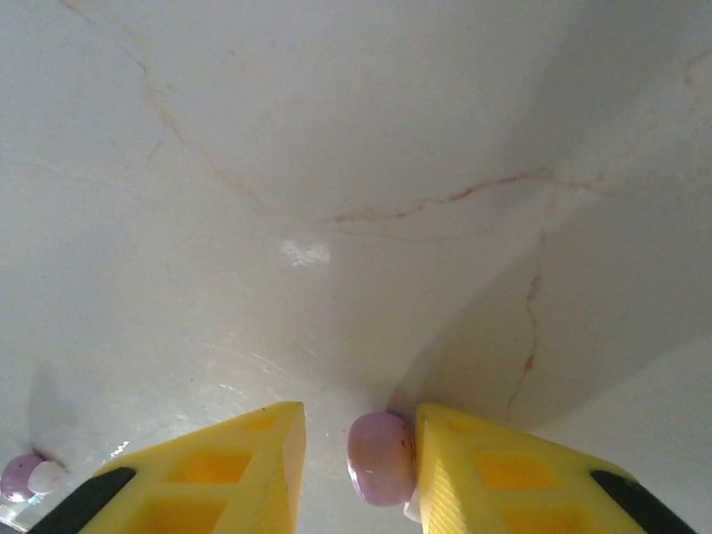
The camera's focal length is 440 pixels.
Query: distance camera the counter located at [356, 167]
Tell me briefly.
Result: Looks like 74 mm.
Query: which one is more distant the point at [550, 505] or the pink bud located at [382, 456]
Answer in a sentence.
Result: The farther one is the pink bud located at [382, 456].
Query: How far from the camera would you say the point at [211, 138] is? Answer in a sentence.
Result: The point at [211, 138] sits about 82 mm away.
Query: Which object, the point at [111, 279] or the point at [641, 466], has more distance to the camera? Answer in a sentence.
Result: My answer is the point at [111, 279].
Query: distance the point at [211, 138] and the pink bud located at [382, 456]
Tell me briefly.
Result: 71 mm
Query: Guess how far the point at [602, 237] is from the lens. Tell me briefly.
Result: 65 mm.
